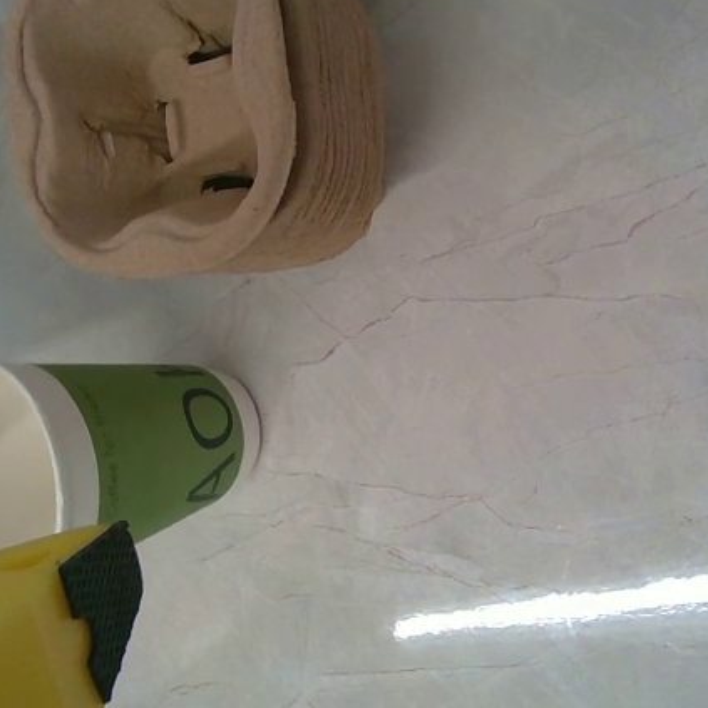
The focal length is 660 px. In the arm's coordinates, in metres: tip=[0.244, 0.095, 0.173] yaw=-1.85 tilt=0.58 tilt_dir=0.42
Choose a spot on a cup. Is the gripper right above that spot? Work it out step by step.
Cup: pixel (143, 441)
Spot straight below the gripper: (601, 391)
Error right in the picture ≈ -0.147 m
Error up in the picture ≈ -0.013 m
Picture right, in the arm's axes = (cos(yaw), sin(yaw)) = (cos(-1.85), sin(-1.85)) = (-0.276, -0.961)
Picture up, in the arm's axes = (-sin(yaw), cos(yaw)) = (0.961, -0.276)
Move = error right · picture right + error up · picture up = -0.147 · (-0.276, -0.961) + (-0.013) · (0.961, -0.276) = (0.028, 0.145) m
Target = tip + move = (0.244, 0.095) + (0.028, 0.145) = (0.272, 0.240) m
Distance to move = √(0.028² + 0.145²) = 0.148 m
Lined up (within 0.02 m)? 0.148 ≥ 0.02, so no
